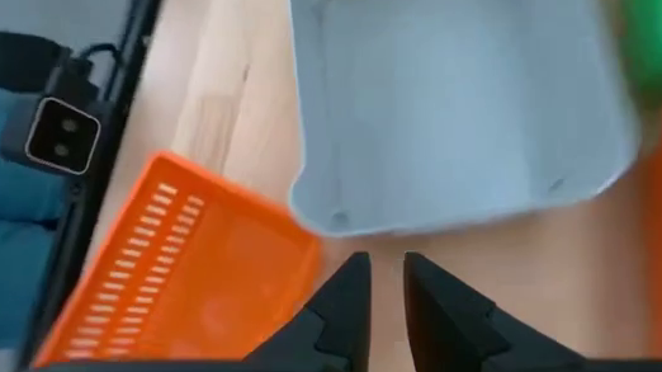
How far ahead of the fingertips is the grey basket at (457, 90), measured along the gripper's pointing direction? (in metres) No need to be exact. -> 0.16m
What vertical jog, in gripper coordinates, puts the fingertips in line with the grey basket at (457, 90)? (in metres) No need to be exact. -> Up 0.03m
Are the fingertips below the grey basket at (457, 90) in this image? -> Yes
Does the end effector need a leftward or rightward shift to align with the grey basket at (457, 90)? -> Right
